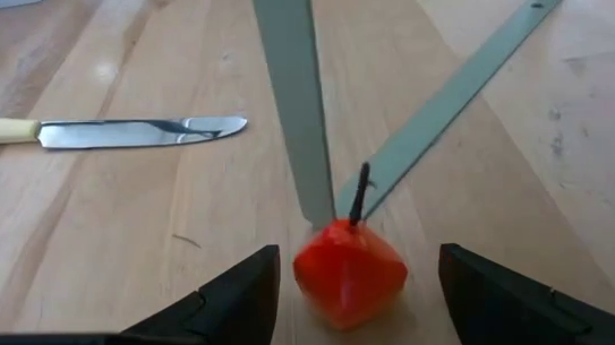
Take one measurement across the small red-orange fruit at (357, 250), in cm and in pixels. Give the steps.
True size ≈ 2.5 cm
Edges: (326, 227), (402, 284)
Size in the image = sqrt((402 - 326)^2 + (284 - 227)^2) = 95 px
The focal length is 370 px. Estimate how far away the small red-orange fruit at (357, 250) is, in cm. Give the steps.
Depth = focal length * true size / size in the image = 370 * 2.5 / 95 = 9.7 cm
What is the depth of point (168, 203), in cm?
14.8
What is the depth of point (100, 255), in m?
0.135
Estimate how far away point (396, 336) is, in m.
0.105
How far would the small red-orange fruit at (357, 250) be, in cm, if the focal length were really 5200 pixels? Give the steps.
Depth = focal length * true size / size in the image = 5200 * 2.5 / 95 = 136.8 cm
